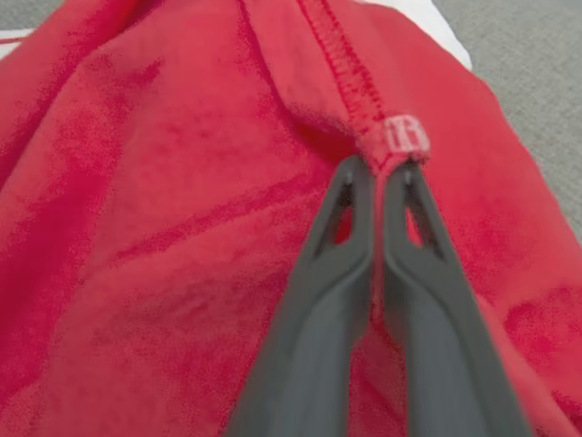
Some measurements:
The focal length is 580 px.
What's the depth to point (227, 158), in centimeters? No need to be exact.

12 centimeters.

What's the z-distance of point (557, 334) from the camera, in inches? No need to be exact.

5 inches.

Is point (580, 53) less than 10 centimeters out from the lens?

No.

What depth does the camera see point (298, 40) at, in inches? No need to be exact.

5 inches.

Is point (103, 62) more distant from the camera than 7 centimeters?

Yes.

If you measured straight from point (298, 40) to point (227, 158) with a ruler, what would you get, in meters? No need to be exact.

0.03 meters.

